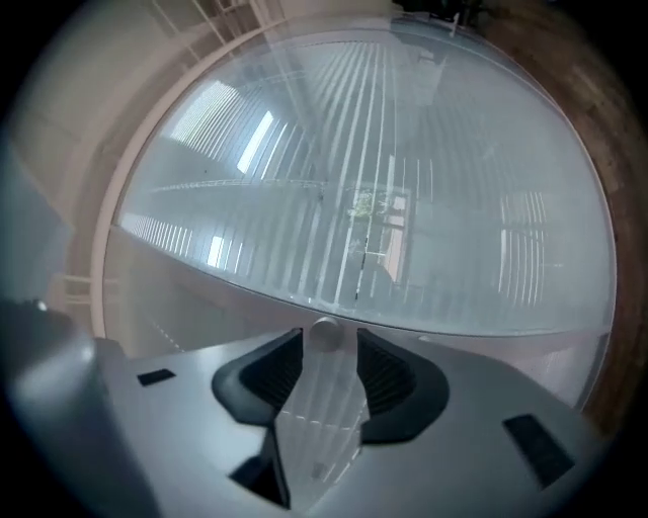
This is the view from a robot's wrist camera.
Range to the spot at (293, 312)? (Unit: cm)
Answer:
14.4 cm
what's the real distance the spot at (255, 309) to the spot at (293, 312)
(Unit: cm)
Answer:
4.5 cm
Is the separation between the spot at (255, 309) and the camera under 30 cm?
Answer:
yes
